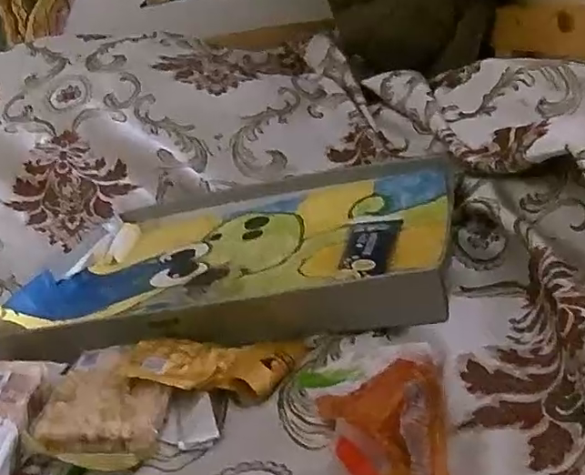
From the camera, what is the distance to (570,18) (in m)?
0.638

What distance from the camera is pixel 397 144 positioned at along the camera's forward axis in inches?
29.81

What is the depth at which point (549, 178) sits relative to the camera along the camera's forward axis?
1.571ft

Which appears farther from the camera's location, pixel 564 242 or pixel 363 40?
pixel 363 40

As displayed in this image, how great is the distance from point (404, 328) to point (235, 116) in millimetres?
479

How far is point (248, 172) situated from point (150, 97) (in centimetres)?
20.3

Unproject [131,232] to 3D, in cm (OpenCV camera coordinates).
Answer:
(-16.8, -1.0, 69.7)

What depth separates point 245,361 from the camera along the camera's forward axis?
0.388 m

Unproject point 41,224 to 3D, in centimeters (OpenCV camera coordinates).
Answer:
(-28.2, -2.5, 72.9)

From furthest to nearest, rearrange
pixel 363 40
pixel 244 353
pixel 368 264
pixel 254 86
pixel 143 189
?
pixel 363 40
pixel 254 86
pixel 143 189
pixel 368 264
pixel 244 353

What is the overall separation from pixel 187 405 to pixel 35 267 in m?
0.384

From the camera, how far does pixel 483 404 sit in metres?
0.322

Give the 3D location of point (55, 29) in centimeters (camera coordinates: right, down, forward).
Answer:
(-45.8, -42.4, 122.4)

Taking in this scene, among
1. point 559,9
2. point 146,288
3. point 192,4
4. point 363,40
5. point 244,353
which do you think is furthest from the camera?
point 192,4

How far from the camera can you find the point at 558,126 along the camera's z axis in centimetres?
44.3

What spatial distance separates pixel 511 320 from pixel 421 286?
0.061 m

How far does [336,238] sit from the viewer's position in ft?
1.870

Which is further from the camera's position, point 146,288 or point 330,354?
point 146,288

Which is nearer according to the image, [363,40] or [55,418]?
[55,418]

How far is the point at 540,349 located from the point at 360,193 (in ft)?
1.003

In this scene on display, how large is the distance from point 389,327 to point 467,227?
14.5 cm

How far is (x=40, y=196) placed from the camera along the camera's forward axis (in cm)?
75.2

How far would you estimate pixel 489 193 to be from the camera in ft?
1.647
